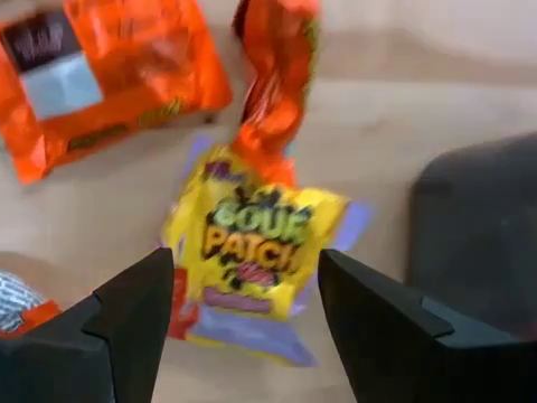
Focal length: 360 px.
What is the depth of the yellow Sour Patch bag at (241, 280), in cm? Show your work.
True size: about 6.1 cm
Endpoints: (228, 342), (263, 183)
Apparent size = sqrt((263 - 228)^2 + (342 - 183)^2) = 163 px
Distance from the camera = focal length * true size / apparent size = 360 * 6.1 / 163 = 13.5 cm
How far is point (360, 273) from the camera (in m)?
0.086
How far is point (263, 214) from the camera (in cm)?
13.4
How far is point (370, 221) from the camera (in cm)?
16.0
